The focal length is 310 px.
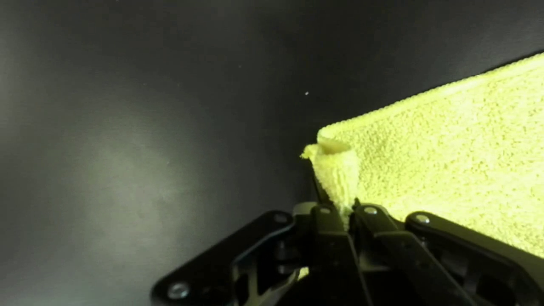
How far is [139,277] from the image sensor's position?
0.204m

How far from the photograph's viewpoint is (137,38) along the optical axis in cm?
17.1

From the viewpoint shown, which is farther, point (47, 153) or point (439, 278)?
point (47, 153)

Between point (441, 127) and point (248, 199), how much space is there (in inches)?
4.48

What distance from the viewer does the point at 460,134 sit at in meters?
0.166

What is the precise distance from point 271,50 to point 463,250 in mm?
125

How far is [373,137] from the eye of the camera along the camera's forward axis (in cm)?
17.1

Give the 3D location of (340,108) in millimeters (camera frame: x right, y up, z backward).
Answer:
(36, 25, -169)

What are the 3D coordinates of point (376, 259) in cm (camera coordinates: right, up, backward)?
(3.8, -3.8, -11.4)

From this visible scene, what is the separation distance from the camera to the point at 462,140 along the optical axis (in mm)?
167

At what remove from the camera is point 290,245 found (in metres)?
0.120

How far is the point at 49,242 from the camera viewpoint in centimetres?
20.5

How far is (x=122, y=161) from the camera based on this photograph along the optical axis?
0.188 m

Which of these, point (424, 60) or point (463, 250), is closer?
point (463, 250)

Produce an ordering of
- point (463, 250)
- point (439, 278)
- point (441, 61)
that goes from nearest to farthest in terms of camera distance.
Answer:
point (439, 278) < point (463, 250) < point (441, 61)

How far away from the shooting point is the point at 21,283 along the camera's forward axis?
0.215 meters

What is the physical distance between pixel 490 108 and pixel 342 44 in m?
0.084

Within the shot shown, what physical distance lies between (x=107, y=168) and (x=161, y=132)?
0.043 metres

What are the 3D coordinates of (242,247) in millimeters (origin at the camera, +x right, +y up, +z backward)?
(-10, -31, -102)

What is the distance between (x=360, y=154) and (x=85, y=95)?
162 mm

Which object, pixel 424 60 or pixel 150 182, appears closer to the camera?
pixel 424 60

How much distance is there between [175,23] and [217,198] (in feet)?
0.331

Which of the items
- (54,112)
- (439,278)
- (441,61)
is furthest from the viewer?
(54,112)
